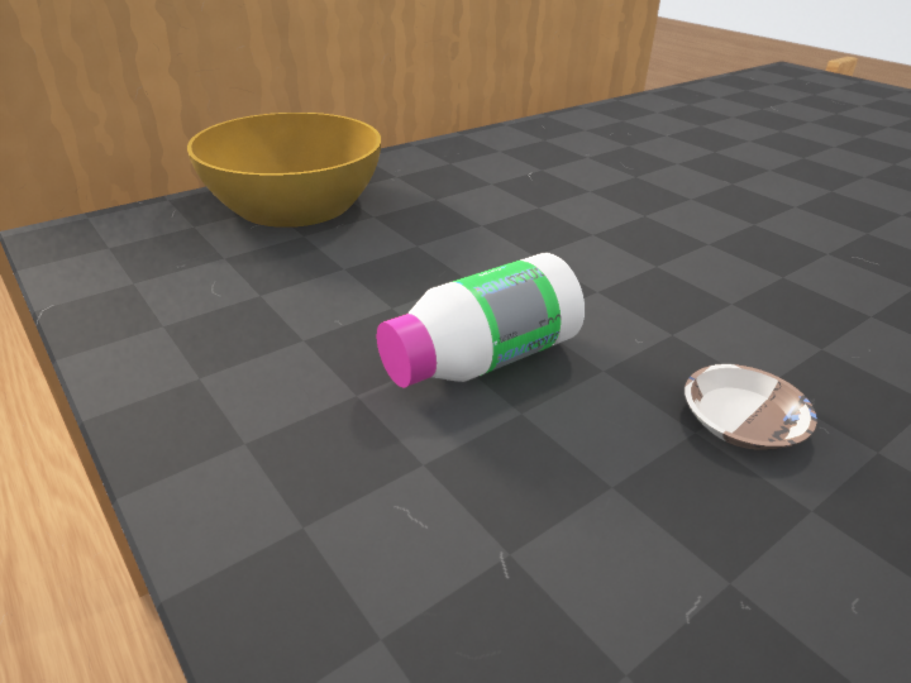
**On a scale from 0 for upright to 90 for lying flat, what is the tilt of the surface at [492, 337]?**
approximately 21 degrees

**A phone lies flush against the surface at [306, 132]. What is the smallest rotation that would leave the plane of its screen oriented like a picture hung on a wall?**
approximately 18 degrees

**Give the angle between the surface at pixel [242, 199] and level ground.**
approximately 65 degrees

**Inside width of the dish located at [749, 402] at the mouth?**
approximately 4.9cm

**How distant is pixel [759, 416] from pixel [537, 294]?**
approximately 11.2cm

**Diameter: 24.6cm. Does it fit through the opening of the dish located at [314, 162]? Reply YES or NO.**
NO

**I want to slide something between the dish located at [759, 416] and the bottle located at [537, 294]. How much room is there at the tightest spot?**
approximately 5.4cm

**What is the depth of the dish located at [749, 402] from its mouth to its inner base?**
approximately 0.8cm

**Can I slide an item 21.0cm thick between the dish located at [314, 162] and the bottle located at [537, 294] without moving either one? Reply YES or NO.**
NO

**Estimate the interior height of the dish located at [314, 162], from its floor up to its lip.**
approximately 3.9cm

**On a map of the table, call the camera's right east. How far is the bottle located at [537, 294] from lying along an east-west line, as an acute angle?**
approximately 34 degrees

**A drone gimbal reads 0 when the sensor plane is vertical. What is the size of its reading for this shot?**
approximately 35 degrees

